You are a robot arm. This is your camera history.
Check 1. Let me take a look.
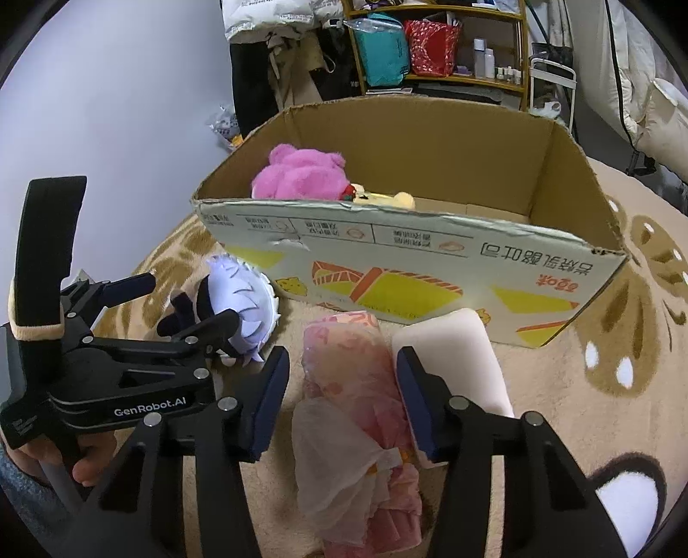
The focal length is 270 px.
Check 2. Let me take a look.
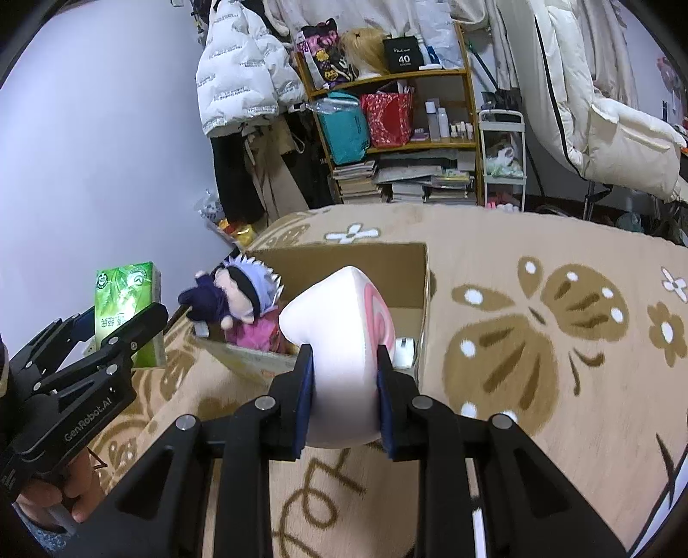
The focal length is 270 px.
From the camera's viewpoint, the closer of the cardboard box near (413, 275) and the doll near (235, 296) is the doll.
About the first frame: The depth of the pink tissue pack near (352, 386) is 4.7 in.
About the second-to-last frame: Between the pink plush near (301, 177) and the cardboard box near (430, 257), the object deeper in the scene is the pink plush.
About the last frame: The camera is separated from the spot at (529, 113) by 25.1 in.
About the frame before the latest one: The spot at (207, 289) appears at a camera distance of 7.0 in.
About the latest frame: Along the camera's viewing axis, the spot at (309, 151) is 47.1 in out.
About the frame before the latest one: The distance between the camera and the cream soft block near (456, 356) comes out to 4.6 in.
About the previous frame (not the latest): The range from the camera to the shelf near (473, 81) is 27.9 in.
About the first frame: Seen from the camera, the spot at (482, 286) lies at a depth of 4.7 in.
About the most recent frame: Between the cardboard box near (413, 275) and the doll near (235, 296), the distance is 7.8 in.
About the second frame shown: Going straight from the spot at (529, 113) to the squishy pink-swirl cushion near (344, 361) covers 43.2 in.
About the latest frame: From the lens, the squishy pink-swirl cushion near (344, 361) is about 3.9 in away.
